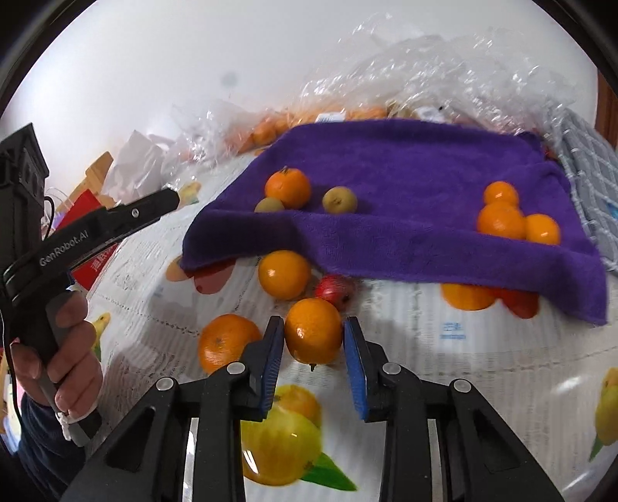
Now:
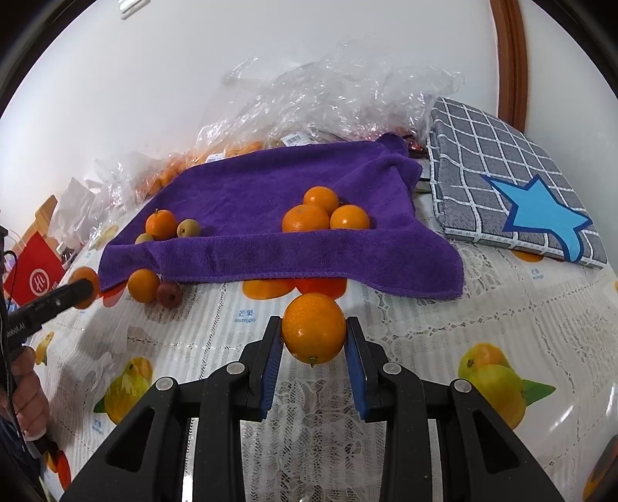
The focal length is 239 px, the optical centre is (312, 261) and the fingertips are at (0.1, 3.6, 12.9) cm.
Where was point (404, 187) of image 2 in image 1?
[571, 204]
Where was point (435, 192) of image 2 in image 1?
[582, 211]
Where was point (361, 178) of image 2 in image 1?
[528, 181]
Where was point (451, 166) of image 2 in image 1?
[586, 184]
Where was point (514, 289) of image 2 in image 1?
out of view
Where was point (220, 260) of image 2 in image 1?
[426, 254]
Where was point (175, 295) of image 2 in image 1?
[349, 296]
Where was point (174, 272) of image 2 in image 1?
[345, 263]
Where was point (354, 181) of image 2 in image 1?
[521, 182]
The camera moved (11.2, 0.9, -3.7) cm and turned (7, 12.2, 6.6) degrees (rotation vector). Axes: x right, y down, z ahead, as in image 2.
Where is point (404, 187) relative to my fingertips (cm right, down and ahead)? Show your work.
Same point in image 1: (571, 204)
Lens distortion: too large to triangulate
Estimated depth ≈ 19.6 cm
Right of the camera ≈ 8.3 cm
Down from the camera ≈ -6.7 cm
From the fingertips = (right, down, depth) − fingertips = (8.3, -6.7, 19.6) − (0.1, 3.6, 12.9) = (8.2, -10.3, 6.7) cm
Between the fingers? no
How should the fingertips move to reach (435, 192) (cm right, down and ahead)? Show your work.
Same point in image 1: (582, 211)
Lens distortion: too large to triangulate
Estimated depth ≈ 21.5 cm
Right of the camera ≈ 12.6 cm
Down from the camera ≈ -7.2 cm
From the fingertips = (right, down, depth) − fingertips = (12.6, -7.2, 21.5) − (0.1, 3.6, 12.9) = (12.5, -10.8, 8.6) cm
Between the fingers? no
